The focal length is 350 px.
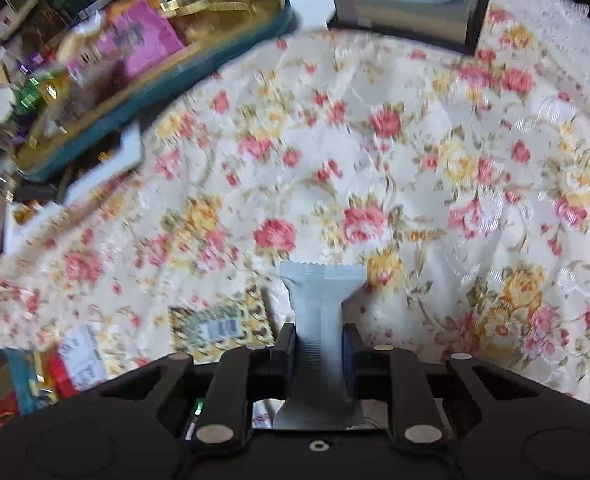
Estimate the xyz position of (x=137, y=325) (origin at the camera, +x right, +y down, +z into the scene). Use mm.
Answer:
(-118, 62, 240)

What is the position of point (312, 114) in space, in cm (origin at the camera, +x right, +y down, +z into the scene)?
(1.1, -8.7, 23.4)

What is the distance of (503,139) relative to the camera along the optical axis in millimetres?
196

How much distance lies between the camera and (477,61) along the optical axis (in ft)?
0.714

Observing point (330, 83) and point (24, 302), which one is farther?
point (24, 302)

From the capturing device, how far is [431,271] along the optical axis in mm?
181

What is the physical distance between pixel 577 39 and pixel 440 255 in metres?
0.238

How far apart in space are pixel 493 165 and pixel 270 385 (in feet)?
0.613

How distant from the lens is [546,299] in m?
0.164

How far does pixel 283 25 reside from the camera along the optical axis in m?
0.260

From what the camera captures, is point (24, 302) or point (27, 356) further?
point (24, 302)

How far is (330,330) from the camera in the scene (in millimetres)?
128

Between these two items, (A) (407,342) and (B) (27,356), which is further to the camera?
(B) (27,356)

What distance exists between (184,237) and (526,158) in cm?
23.8

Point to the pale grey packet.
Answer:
[320, 300]

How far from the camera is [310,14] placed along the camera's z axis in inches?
10.94

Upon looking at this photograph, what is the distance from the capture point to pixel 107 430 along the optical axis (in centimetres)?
5.2

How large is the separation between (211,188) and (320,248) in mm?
92
